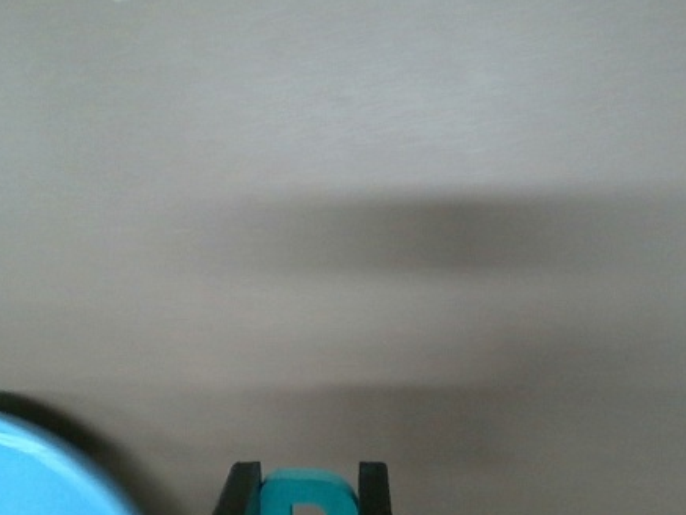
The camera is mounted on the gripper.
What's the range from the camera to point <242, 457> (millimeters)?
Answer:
Depth: 260 millimeters.
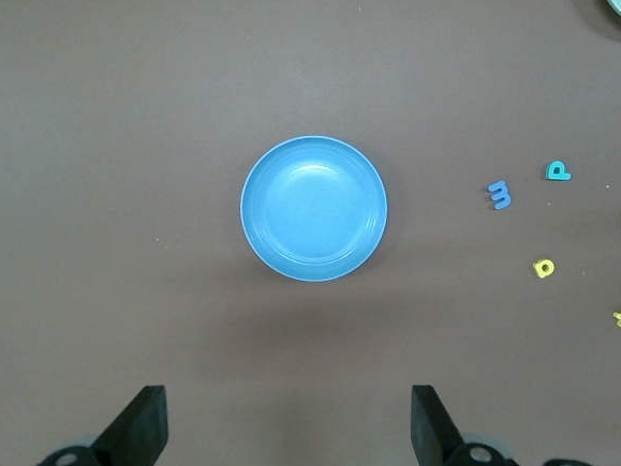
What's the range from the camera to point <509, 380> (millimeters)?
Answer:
Depth: 622 millimeters.
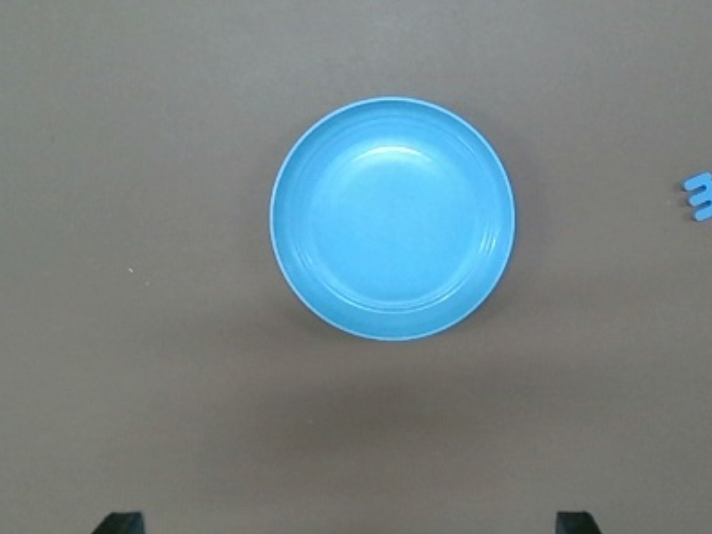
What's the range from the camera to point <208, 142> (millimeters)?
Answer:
Depth: 581 millimeters.
